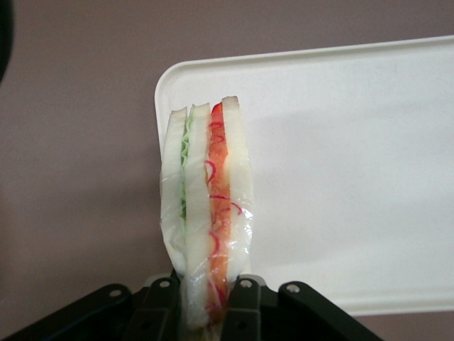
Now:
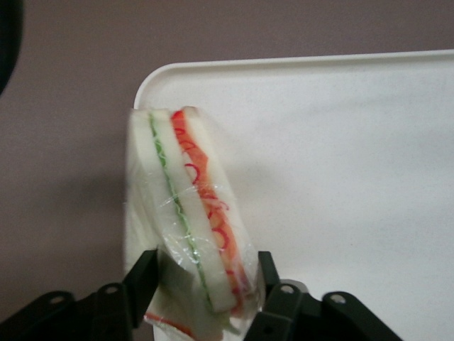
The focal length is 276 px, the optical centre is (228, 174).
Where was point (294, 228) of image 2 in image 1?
[281, 187]
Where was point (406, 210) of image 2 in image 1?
[370, 170]
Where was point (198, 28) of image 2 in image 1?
[201, 33]
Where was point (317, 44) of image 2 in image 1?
[293, 41]
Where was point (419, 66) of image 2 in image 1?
[374, 55]
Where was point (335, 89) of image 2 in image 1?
[309, 76]
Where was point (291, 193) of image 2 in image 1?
[278, 159]
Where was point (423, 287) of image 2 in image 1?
[387, 231]
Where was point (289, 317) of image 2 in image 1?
on the gripper
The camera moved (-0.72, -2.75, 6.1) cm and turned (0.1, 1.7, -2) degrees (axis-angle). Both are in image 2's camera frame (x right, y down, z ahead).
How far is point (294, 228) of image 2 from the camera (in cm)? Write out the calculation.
Match in image 1: (281, 187)
Lens distortion: small
With the camera's turn undone = (281, 187) rotated by (-0.1, -1.7, 2) degrees = (272, 189)
Disparity in y = 189 − 228 = -39 px
Pixels from centre = 189 − 174 = 15 px
Depth = (focal length × move down − pixels from centre × move ahead) ÷ disparity = (276 × (-2.75) − 15 × 6.1) ÷ (-39) = (-759 − 91.5) ÷ (-39) = -850.5 ÷ (-39) = 21.8 cm
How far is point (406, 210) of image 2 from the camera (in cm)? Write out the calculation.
Match in image 1: (370, 170)
Lens distortion: small
With the camera's turn undone = (370, 170) rotated by (-0.1, -1.7, 2) degrees = (360, 175)
Disparity in x = 360 − 406 = -46 px
Pixels from centre = 360 − 228 = 132 px
Depth = (focal length × move right − pixels from centre × move ahead) ÷ disparity = (276 × (-0.72) − 132 × 6.1) ÷ (-46) = (-198.72 − 805.2) ÷ (-46) = -1003.92 ÷ (-46) = 21.8 cm
